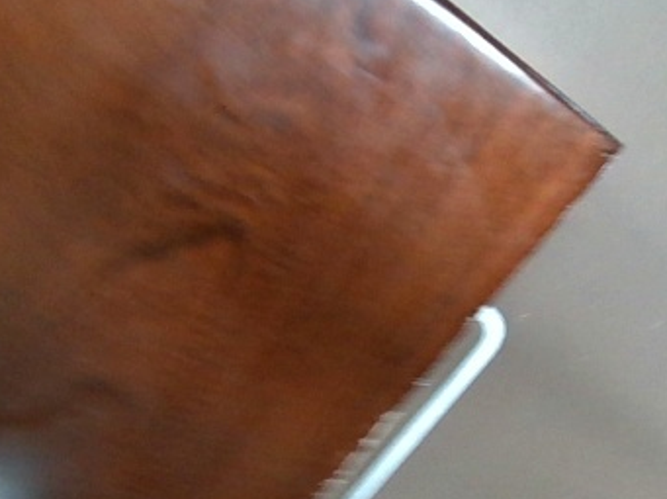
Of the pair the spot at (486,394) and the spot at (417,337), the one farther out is the spot at (486,394).
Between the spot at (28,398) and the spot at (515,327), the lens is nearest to the spot at (28,398).
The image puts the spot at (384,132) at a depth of 28.7cm.
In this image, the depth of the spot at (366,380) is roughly 31.5cm.
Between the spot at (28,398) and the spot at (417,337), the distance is 16.8cm.
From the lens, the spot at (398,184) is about 29.2cm away.
